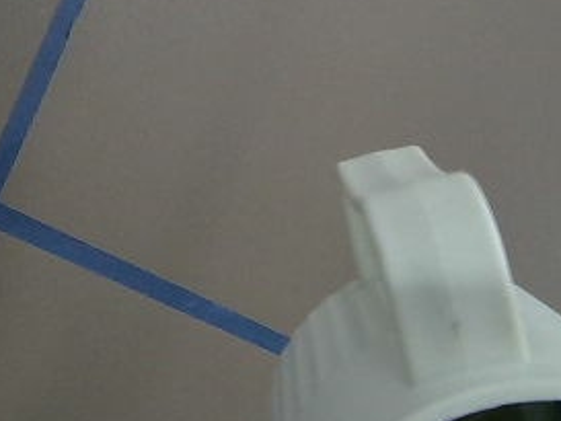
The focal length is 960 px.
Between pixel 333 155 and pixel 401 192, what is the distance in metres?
0.306

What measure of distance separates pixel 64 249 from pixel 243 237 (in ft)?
0.297

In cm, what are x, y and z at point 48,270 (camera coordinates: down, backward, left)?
(2.5, -39.1, 9.6)

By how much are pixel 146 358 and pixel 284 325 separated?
7.6 centimetres

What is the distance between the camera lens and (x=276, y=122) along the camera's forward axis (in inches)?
17.97

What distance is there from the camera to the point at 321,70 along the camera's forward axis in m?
0.471

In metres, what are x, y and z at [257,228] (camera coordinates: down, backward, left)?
(0.009, -0.454, 0.011)

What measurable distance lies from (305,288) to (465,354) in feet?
1.007

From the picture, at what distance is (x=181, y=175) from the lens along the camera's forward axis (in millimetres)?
427

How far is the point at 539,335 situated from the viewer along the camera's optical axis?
0.178m

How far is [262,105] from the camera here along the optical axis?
451 mm

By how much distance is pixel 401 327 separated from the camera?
172 millimetres

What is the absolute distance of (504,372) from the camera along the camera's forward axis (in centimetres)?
16.2

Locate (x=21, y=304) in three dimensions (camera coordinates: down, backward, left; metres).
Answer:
(0.038, -0.386, 0.105)

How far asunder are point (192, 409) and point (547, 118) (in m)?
0.279

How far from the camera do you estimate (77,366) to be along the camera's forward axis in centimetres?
40.3

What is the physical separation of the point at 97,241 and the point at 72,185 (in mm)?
26

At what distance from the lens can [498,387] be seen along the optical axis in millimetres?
159
